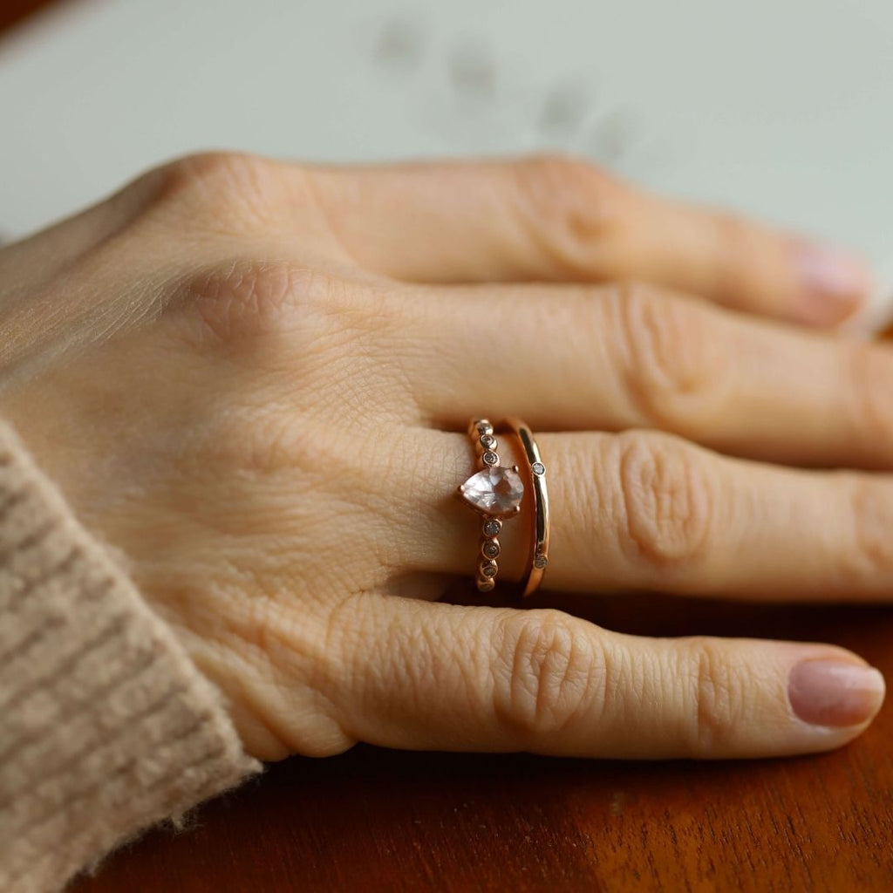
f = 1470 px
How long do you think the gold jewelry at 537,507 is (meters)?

It's about 0.019 metres long.

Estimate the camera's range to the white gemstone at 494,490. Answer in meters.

Roughly 0.166 metres.

